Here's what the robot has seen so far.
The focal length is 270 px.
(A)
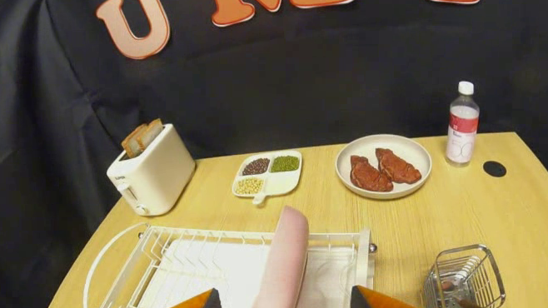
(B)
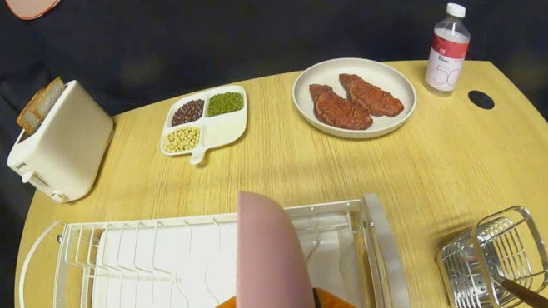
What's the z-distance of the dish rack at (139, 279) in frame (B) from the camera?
around 274 mm
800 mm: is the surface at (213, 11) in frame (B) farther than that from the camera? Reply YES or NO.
NO
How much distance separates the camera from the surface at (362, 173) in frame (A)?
around 505 mm
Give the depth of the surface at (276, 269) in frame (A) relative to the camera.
around 189 mm
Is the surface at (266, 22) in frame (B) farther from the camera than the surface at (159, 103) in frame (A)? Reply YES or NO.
NO
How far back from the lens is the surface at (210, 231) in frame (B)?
around 301 mm
